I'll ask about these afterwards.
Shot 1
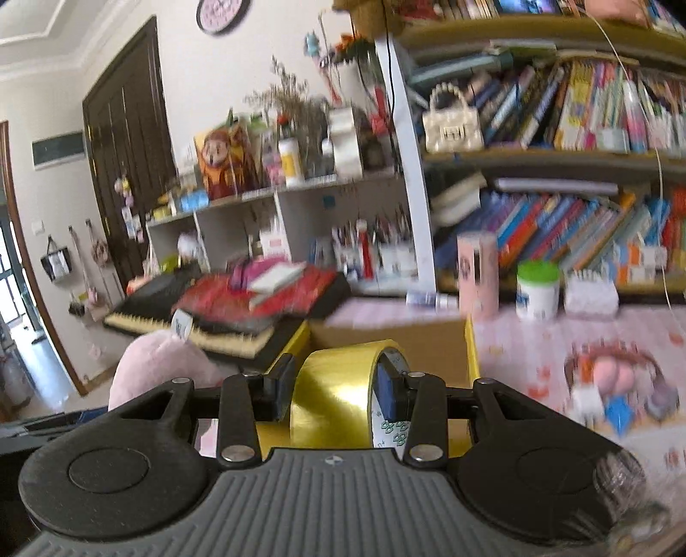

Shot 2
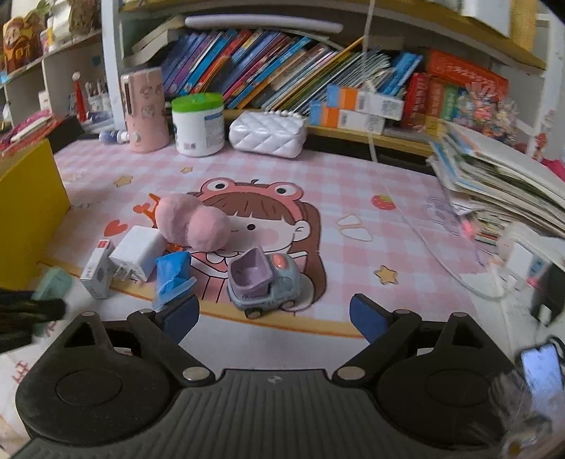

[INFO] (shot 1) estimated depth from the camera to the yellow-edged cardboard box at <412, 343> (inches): 17.0
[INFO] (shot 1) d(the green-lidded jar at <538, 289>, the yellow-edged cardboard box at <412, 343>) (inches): 11.2
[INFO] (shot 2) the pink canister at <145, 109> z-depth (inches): 16.0
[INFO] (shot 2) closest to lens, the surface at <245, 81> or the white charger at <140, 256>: white charger at <140, 256>
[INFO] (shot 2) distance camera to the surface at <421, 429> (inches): 1.3
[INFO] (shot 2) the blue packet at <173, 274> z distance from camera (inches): 8.4
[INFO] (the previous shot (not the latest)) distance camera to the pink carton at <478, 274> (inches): 21.8
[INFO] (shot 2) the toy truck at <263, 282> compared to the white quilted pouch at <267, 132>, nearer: toy truck
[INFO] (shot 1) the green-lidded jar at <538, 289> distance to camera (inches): 19.6
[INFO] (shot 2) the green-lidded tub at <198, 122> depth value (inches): 15.4
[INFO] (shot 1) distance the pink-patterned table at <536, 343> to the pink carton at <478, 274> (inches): 6.7
